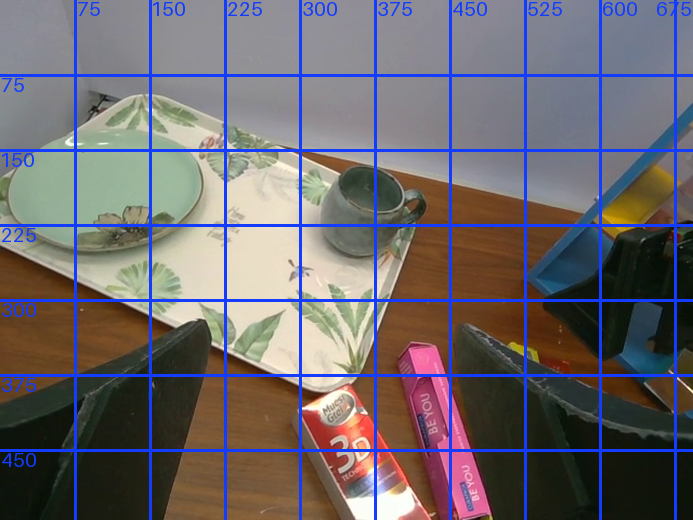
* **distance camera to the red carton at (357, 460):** 35.4 cm
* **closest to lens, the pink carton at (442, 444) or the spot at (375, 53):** the pink carton at (442, 444)
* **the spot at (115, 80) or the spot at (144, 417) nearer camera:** the spot at (144, 417)
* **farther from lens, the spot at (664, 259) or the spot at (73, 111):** the spot at (73, 111)
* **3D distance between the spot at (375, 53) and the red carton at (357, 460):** 48.9 cm
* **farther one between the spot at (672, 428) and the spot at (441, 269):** the spot at (441, 269)
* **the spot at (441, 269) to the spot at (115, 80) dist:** 53.9 cm
